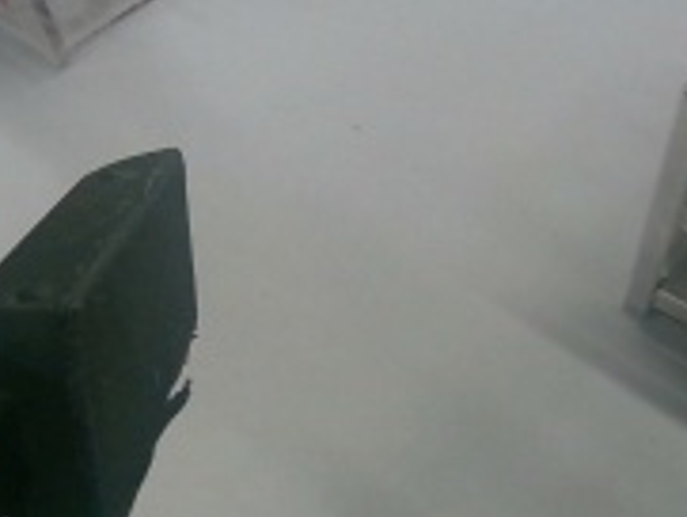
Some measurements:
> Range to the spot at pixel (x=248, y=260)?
22.2 cm
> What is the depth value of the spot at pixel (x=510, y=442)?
18.5 cm
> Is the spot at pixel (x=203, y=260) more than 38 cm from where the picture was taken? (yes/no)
No
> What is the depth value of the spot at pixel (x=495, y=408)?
19.0 cm
